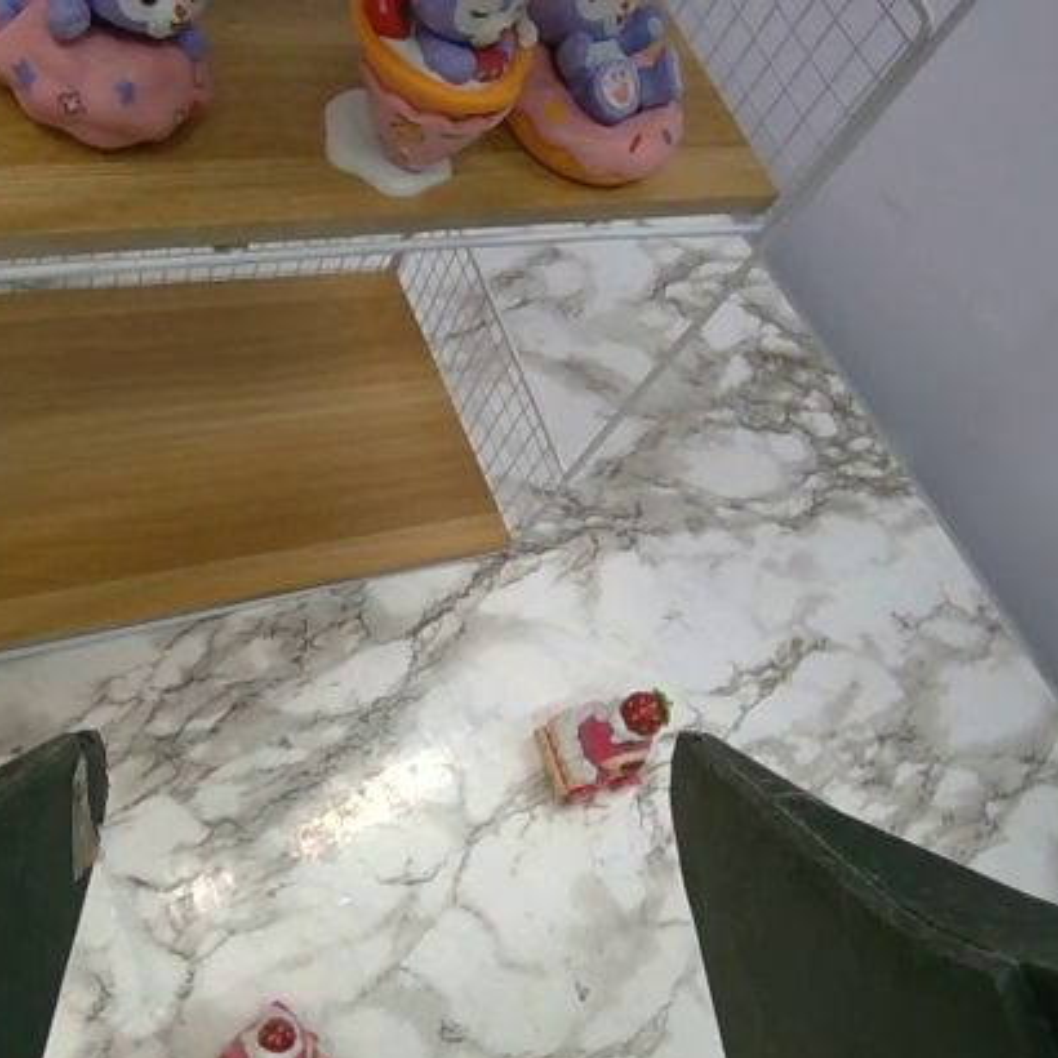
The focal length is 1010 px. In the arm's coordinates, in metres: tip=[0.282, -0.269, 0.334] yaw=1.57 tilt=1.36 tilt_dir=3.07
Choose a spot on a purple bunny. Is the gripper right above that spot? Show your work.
Purple bunny: pixel (463, 52)
Spot straight below the gripper: (156, 1007)
Gap right in the picture ≈ 0.020 m
Gap up in the picture ≈ 0.190 m
Picture right, in the arm's axes = (cos(yaw), sin(yaw)) = (cos(1.57), sin(1.57)) = (0.001, 1.000)
Picture up, in the arm's axes = (-sin(yaw), cos(yaw)) = (-1.000, 0.001)
Move = gap right × picture right + gap up × picture up = 0.020 × (0.001, 1.000) + 0.190 × (-1.000, 0.001) = (-0.190, 0.020) m
Goal = tip + move = (0.282, -0.269) + (-0.190, 0.020) = (0.092, -0.249) m
Length of the move = √((-0.190)² + 0.020²) = 0.191 m
Lined up (within 0.02 m)? 0.191 ≥ 0.02, so no
